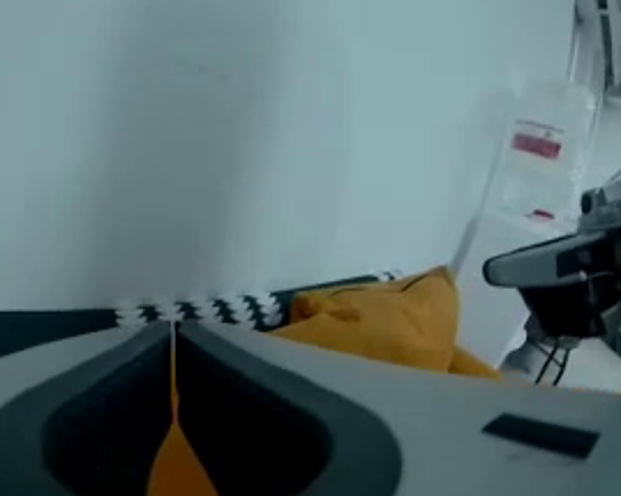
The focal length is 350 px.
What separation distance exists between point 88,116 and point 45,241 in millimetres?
176

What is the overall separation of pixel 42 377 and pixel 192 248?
491 mm

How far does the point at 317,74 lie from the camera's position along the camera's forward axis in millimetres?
552

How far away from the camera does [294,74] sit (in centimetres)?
51.8

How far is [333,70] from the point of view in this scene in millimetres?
574

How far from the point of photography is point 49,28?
0.247 metres

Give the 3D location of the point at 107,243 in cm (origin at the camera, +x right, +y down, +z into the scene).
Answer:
(-27.0, 0.5, 42.5)

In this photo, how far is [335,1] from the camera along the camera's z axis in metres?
0.513

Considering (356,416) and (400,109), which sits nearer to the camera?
(356,416)

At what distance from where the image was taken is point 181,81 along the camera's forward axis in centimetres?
39.3

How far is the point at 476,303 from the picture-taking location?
4.524 ft

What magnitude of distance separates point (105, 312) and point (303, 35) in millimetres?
529

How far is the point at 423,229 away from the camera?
1102 millimetres

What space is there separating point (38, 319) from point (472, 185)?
1315 millimetres

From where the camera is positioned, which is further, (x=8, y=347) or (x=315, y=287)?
(x=315, y=287)

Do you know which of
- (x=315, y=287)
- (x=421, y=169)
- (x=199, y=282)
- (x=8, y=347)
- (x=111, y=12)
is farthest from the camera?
(x=421, y=169)

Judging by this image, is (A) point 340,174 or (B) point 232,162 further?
(A) point 340,174

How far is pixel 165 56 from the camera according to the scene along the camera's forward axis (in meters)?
0.361

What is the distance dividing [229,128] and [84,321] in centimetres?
35.4

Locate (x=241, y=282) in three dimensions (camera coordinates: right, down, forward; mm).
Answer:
(-122, 66, 649)

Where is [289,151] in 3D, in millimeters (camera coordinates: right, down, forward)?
(-30, -160, 583)

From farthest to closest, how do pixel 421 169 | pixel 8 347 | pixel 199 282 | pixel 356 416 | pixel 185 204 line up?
pixel 421 169
pixel 199 282
pixel 185 204
pixel 8 347
pixel 356 416

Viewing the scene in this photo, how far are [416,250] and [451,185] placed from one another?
22.2 centimetres
